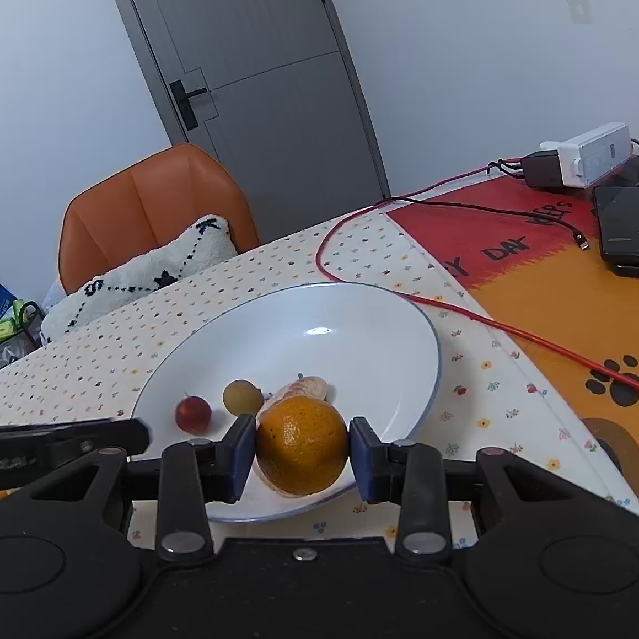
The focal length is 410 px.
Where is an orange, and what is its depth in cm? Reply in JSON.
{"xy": [300, 433], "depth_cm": 12.0}
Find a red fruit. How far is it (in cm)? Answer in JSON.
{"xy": [193, 411], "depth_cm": 25.9}
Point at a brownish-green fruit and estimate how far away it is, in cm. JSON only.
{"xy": [242, 398], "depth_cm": 26.5}
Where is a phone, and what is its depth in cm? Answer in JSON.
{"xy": [634, 236], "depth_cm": 27.2}
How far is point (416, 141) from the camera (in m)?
1.377
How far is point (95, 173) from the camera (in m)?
1.605
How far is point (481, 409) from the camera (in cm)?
22.0
